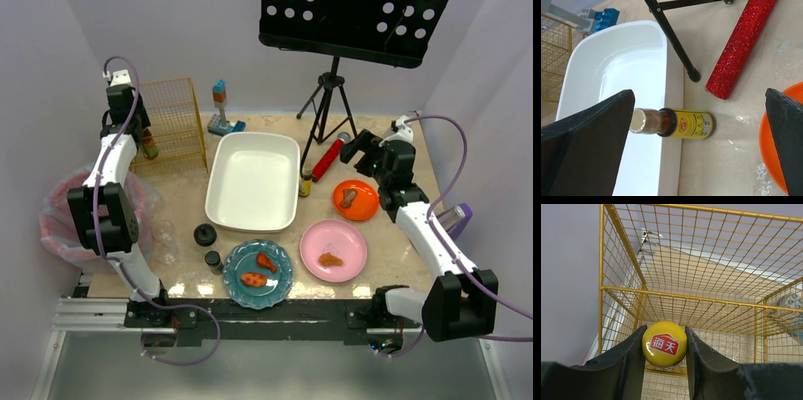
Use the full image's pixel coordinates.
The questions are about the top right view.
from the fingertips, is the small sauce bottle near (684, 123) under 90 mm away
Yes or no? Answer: No.
